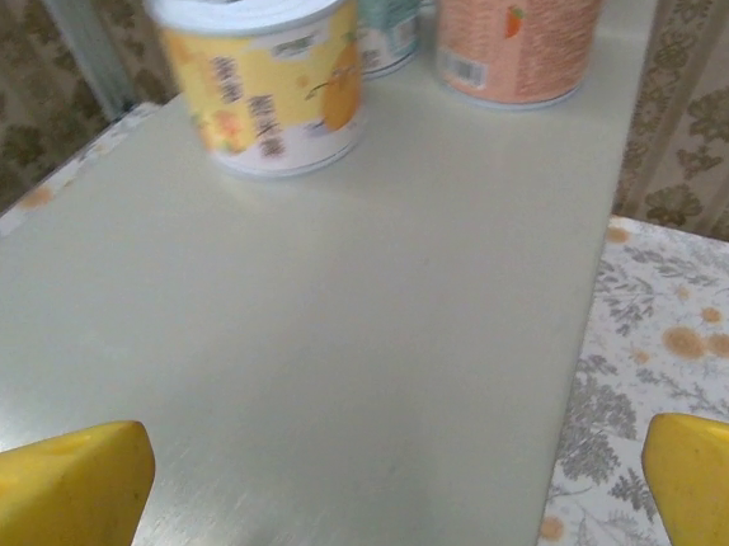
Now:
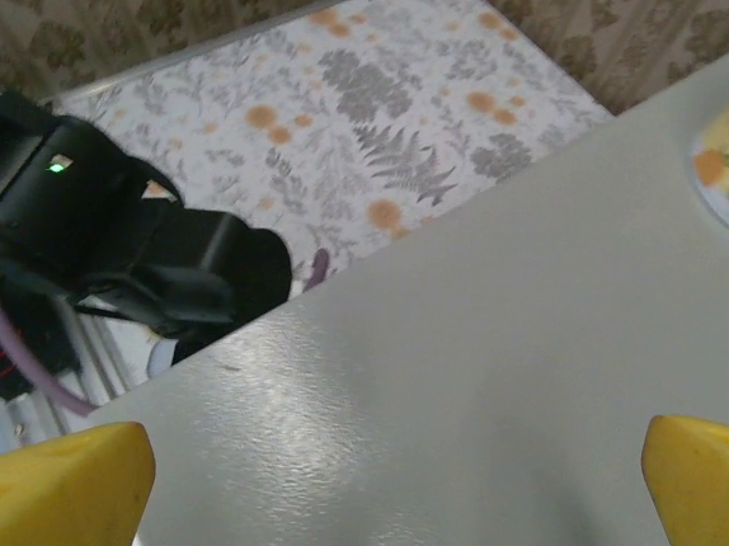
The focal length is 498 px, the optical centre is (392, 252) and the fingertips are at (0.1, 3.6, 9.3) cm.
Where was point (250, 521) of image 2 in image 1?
out of view
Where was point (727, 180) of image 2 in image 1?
[216, 137]
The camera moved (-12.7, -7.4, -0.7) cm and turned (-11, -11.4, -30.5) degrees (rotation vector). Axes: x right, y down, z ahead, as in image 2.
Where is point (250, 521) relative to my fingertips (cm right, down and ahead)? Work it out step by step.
Same point in image 1: out of view, so can't triangulate
Depth ≈ 13.9 cm
Right of the camera = (x - centre x) · depth / focal length = (250 - 392) · 13.9 / 498 = -4.0 cm
Down from the camera = (y - centre y) · depth / focal length = (521 - 252) · 13.9 / 498 = 7.5 cm
Offset = (right, down, depth) - fingertips = (-4.0, 7.5, 13.9) - (0.1, 3.6, 9.3) = (-4.1, 3.9, 4.6) cm
Would closing now pinch that exact spot? no
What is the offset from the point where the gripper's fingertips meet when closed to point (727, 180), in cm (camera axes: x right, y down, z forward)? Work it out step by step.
Same point in image 1: (216, 137)
Lens distortion: small
With the camera's turn undone = (216, 137) rotated by (11, 11.4, 30.5) degrees = (418, -12)
Parallax in x = 418 - 727 = -309 px
Pixels from centre = 418 - 392 = 26 px
Depth = (focal length · move right - pixels from centre · move ahead) / parallax = (498 · (-12.7) - 26 · (-0.7)) / (-309) = (-6324.6 - (-18.2)) / (-309) = -6306.4 / (-309) = 20.4 cm
Right of the camera ≈ 13.9 cm
Down from the camera ≈ -3.0 cm
Offset = (right, down, depth) - fingertips = (13.9, -3.0, 20.4) - (0.1, 3.6, 9.3) = (13.8, -6.6, 11.1) cm
Would closing now pinch that exact spot? no
